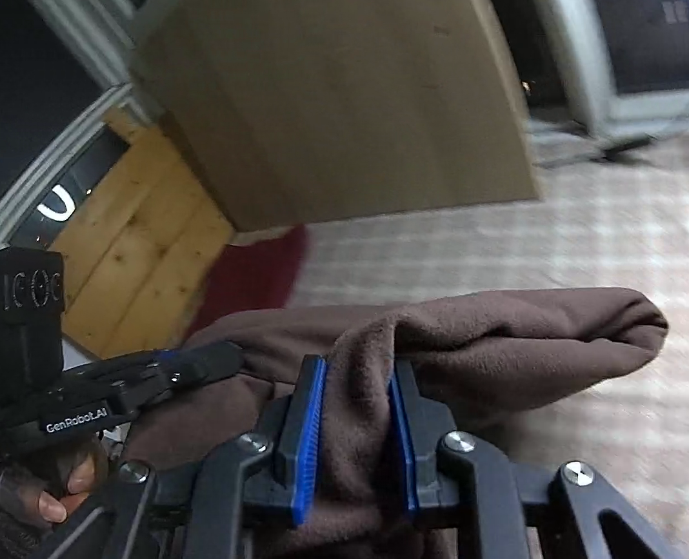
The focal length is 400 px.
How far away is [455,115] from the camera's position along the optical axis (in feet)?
1.367

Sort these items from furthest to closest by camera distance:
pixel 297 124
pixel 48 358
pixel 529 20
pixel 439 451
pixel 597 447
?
pixel 297 124 → pixel 529 20 → pixel 597 447 → pixel 48 358 → pixel 439 451

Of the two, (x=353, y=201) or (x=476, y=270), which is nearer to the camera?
(x=476, y=270)

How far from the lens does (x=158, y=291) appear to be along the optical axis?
2.152 feet

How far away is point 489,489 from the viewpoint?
0.064m

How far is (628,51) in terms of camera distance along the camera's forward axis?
1.198 feet

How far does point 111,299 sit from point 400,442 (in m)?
0.657

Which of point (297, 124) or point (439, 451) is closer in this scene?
point (439, 451)

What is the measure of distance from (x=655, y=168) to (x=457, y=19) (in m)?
0.285

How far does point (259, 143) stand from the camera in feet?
1.931

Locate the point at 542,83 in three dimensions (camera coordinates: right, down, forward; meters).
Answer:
(0.271, -0.267, 0.446)

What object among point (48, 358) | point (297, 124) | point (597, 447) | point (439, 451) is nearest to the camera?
point (439, 451)

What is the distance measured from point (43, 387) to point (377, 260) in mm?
422

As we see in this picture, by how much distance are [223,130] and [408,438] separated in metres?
0.631

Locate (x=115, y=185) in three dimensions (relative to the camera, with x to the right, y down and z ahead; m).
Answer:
(-0.415, -0.165, 0.617)

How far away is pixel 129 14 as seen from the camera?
53.0cm

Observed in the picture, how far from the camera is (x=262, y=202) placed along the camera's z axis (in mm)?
689

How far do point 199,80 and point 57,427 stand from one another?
56.8 centimetres

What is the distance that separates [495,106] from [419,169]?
0.137m

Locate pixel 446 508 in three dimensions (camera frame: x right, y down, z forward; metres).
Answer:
(0.019, 0.045, 0.067)

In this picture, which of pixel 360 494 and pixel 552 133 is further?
pixel 552 133

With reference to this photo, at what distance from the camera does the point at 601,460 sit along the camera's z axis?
22.6 cm

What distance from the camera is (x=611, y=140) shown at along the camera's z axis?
1.322ft
